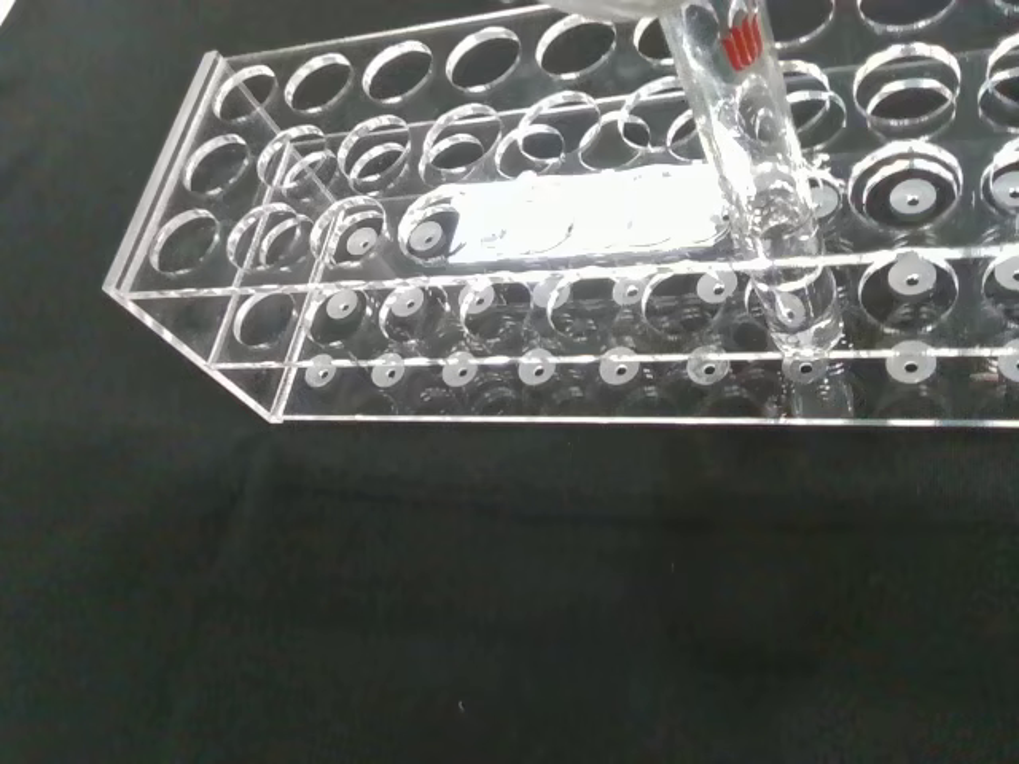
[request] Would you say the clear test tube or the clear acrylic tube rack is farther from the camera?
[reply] clear acrylic tube rack
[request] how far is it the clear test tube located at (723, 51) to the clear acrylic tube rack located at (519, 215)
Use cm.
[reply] 7.8
